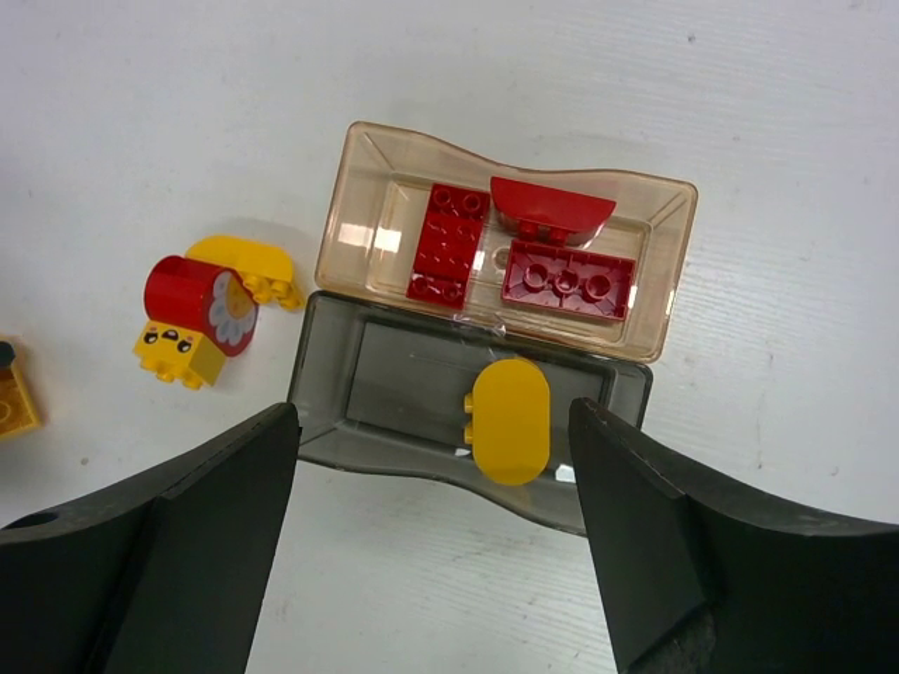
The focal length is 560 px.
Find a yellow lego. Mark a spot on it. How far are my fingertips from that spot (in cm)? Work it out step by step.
Where the fingertips would meet: at (432, 412), depth ≈ 14.9 cm
Yellow lego: at (173, 351), depth ≈ 27.4 cm
Forward = object depth - fingertip depth = 27.4 - 14.9 = 12.5 cm
Right of the fingertips ≈ -13.3 cm
Down from the fingertips ≈ -1.4 cm
Total distance = sqrt(forward^2 + right^2 + down^2) = sqrt(12.5^2 + (-13.3)^2 + (-1.4)^2) = 18.3 cm
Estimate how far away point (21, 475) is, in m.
0.35
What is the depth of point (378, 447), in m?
0.31
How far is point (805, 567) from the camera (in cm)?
5.1
